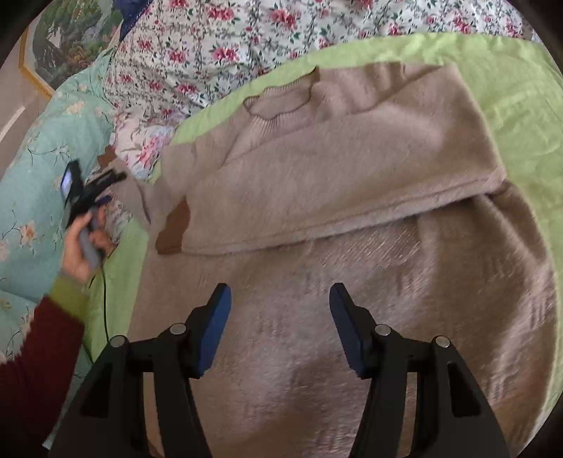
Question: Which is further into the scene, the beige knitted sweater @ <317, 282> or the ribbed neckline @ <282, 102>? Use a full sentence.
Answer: Between the beige knitted sweater @ <317, 282> and the ribbed neckline @ <282, 102>, the greater distance from the camera belongs to the ribbed neckline.

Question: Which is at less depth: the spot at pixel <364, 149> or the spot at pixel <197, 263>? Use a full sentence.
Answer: Weighing the spot at pixel <364, 149> against the spot at pixel <197, 263> for camera distance, the nearer is the spot at pixel <364, 149>.

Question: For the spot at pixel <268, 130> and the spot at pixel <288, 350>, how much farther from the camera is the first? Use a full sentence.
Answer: The offset in depth of the spot at pixel <268, 130> relative to the spot at pixel <288, 350> is 4.9 inches.

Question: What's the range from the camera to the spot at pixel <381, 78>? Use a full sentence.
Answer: From where the picture was taken, the spot at pixel <381, 78> is about 7.4 inches away.

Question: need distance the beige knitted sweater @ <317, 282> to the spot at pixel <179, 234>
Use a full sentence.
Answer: Going straight from the beige knitted sweater @ <317, 282> to the spot at pixel <179, 234> covers 8.0 inches.

